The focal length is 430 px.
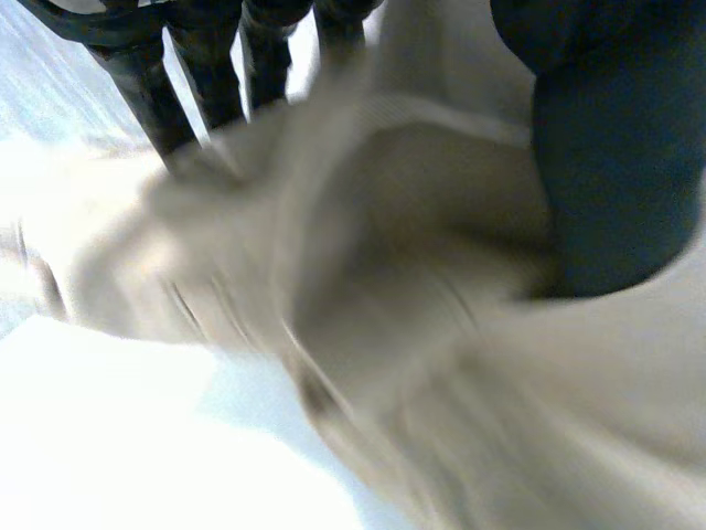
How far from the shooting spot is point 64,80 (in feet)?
1.81

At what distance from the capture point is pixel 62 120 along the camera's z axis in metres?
0.56

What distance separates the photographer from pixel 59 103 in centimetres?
55.6

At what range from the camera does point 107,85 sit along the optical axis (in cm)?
56.9

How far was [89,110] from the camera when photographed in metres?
0.57

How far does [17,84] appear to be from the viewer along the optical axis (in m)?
0.53
